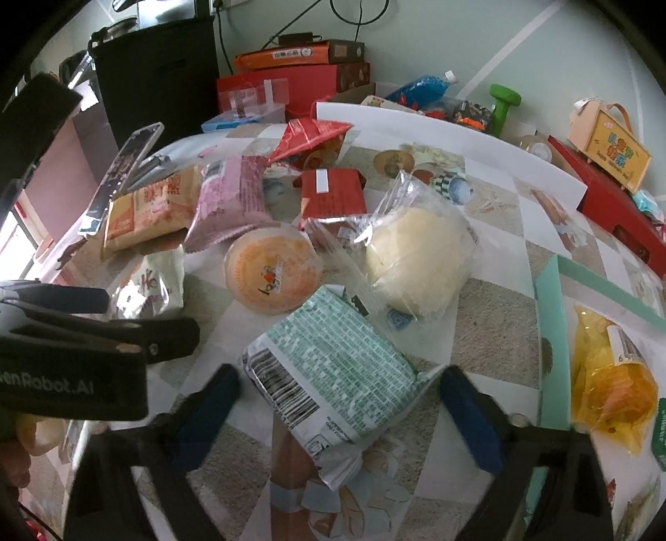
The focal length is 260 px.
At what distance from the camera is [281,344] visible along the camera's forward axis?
0.10 m

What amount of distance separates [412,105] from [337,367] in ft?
1.73

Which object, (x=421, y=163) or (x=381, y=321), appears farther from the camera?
(x=421, y=163)

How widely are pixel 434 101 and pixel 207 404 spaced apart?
23.79 inches

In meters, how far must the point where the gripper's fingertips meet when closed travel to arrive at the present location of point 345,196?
0.10

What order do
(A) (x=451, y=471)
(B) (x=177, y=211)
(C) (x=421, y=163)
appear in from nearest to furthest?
(A) (x=451, y=471) → (B) (x=177, y=211) → (C) (x=421, y=163)

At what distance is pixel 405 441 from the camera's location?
0.10 m

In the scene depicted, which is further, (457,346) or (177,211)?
(177,211)

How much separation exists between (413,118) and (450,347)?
288mm

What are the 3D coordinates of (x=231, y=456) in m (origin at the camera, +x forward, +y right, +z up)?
(0.092, -0.048, -0.074)

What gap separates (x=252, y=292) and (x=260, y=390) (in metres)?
0.05

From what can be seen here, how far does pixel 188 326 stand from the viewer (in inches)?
4.20

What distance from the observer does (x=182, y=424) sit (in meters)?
0.06

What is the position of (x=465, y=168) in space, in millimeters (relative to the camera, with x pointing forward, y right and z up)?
(221, 134, 131)

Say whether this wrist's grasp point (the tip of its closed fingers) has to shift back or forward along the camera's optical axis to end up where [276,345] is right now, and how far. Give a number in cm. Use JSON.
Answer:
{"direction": "back", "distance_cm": 2.9}

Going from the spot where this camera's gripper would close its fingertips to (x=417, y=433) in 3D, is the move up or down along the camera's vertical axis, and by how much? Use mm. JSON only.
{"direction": "down", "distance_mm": 27}

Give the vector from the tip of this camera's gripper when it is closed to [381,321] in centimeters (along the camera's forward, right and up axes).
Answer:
(0.1, 2.1, 2.2)

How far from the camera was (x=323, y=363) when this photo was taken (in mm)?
94

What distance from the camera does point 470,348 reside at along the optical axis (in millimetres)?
123

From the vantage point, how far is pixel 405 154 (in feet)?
0.75

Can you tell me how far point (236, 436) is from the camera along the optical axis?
9.7 centimetres

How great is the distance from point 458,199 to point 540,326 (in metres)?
0.13

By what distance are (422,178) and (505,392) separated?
0.19 m

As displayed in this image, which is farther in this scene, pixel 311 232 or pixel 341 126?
pixel 341 126

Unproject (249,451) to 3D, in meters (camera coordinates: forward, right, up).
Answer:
(0.094, -0.039, -0.070)

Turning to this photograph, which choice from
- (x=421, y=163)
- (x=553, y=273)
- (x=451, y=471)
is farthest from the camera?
(x=421, y=163)

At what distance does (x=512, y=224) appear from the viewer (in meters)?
0.18
